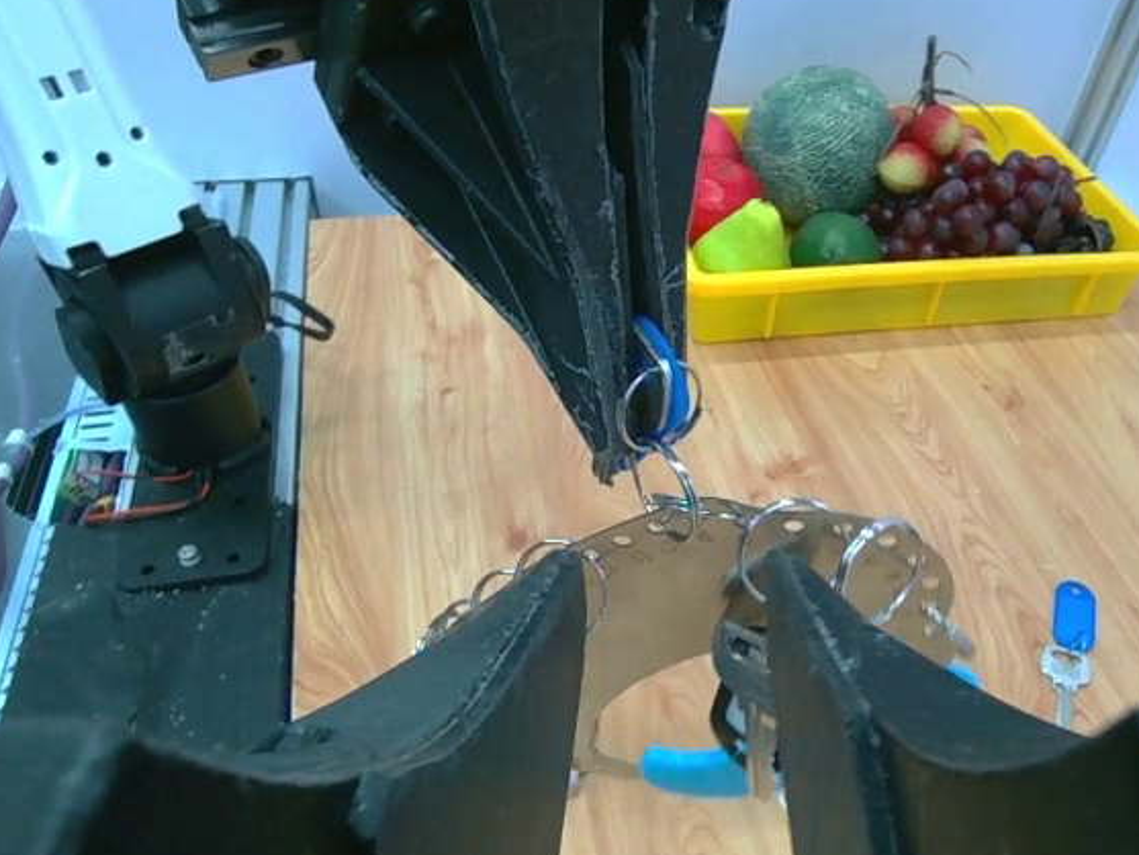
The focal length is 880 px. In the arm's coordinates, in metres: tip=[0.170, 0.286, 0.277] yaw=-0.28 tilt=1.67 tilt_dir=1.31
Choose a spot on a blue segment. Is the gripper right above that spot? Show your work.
Blue segment: pixel (1074, 600)
Going straight down, the gripper lands: below the image
Gap right in the image: about 0.250 m
Gap up in the image: about 0.205 m
Image right, in the arm's axes = (cos(yaw), sin(yaw)) = (cos(-0.28), sin(-0.28)) = (0.961, -0.276)
Image up, in the arm's axes = (-sin(yaw), cos(yaw)) = (0.276, 0.961)
Move = gap right * image right + gap up * image up = 0.250 * (0.961, -0.276) + 0.205 * (0.276, 0.961) = (0.297, 0.128) m
New position = tip + move = (0.170, 0.286) + (0.297, 0.128) = (0.467, 0.414) m
Length of the move = sqrt(0.297^2 + 0.128^2) = 0.323 m
Lined up (within 0.02 m)? 0.323 >= 0.02, so no
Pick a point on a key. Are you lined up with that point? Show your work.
Key: pixel (1064, 661)
Going straight down, the gripper lands: below the image
Gap right in the image: about 0.232 m
Gap up in the image: about 0.166 m
Image right, in the arm's axes = (cos(yaw), sin(yaw)) = (cos(-0.28), sin(-0.28)) = (0.961, -0.276)
Image up, in the arm's axes = (-sin(yaw), cos(yaw)) = (0.276, 0.961)
Move = gap right * image right + gap up * image up = 0.232 * (0.961, -0.276) + 0.166 * (0.276, 0.961) = (0.269, 0.095) m
New position = tip + move = (0.170, 0.286) + (0.269, 0.095) = (0.439, 0.381) m
Length of the move = sqrt(0.269^2 + 0.095^2) = 0.285 m
Lined up (within 0.02 m)? 0.285 >= 0.02, so no
